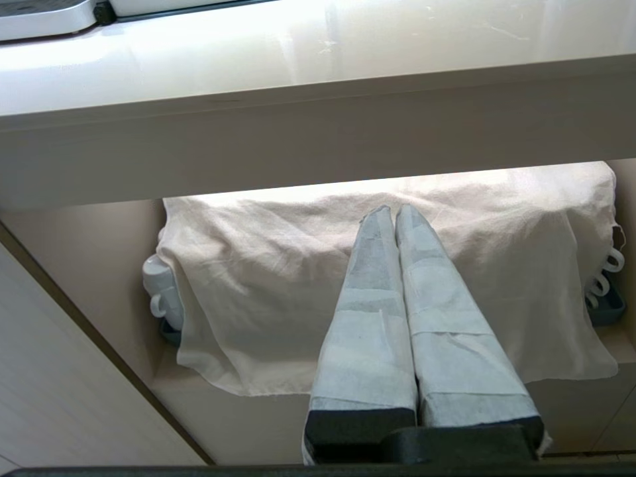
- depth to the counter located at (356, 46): 406 millimeters
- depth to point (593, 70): 326 millimeters
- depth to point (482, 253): 623 millimeters
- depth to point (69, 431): 843 millimeters
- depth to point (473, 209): 647 millimeters
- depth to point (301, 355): 726 millimeters
